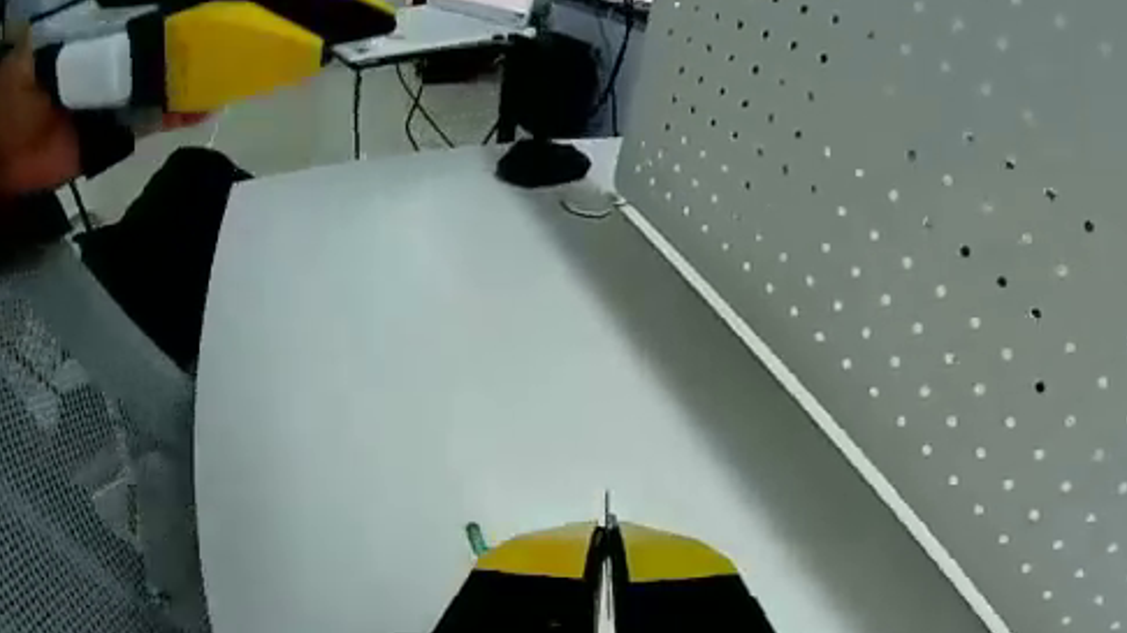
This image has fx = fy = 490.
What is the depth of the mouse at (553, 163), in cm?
52.7
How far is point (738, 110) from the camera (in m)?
0.318
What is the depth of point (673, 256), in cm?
42.5
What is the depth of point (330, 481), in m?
0.212
